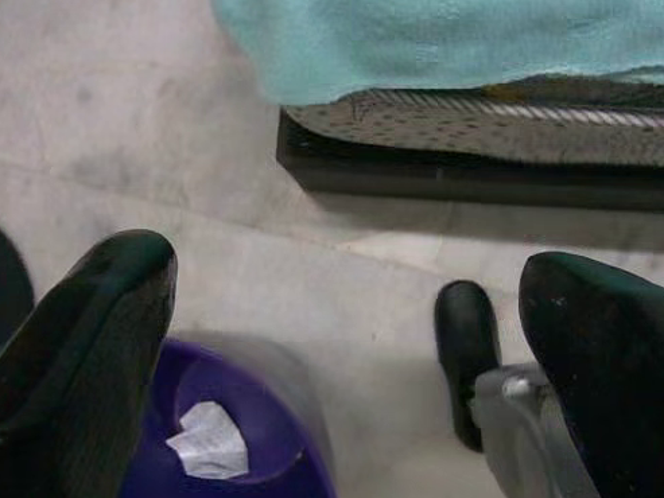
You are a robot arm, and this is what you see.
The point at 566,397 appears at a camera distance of 9.0 centimeters.
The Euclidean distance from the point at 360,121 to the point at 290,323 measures 35.8 centimeters.
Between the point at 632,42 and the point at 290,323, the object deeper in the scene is the point at 290,323.
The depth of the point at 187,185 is 67.3 centimeters.
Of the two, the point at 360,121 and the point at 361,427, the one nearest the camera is the point at 360,121.
